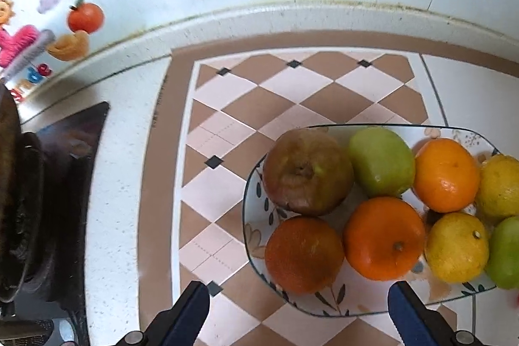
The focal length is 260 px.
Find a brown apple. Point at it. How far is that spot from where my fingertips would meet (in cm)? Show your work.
Where the fingertips would meet: pixel (296, 279), depth ≈ 13.1 cm
Brown apple: pixel (308, 172), depth ≈ 16.6 cm
Ahead = object depth - fingertip depth = 16.6 - 13.1 = 3.5 cm
Right of the fingertips ≈ 0.8 cm
Down from the fingertips ≈ -6.0 cm
Total distance = √(ahead² + right² + down²) = √(3.5² + 0.8² + (-6.0)²) = 7.0 cm
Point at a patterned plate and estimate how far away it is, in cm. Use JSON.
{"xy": [255, 195], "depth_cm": 21.0}
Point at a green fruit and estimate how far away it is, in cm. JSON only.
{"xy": [512, 253], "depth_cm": 15.0}
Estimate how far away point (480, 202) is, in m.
0.190
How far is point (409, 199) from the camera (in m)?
0.223
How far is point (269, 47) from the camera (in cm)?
27.5
